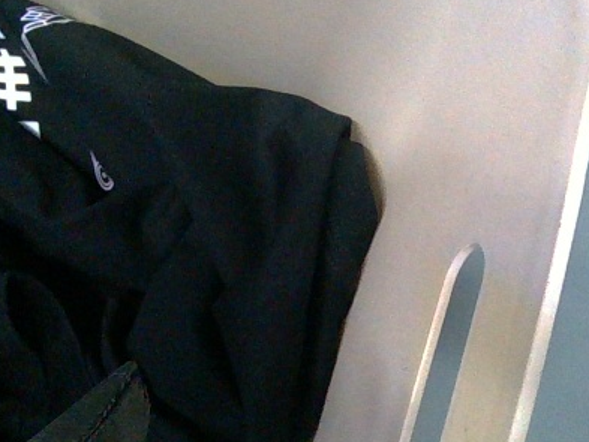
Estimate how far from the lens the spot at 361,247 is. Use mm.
Around 226 mm.

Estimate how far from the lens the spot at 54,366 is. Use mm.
Around 248 mm.

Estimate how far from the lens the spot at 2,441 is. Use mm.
Around 247 mm.

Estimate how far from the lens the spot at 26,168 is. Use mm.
Around 260 mm.

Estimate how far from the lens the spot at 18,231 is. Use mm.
Around 262 mm.

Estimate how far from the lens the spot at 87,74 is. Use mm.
Around 252 mm.

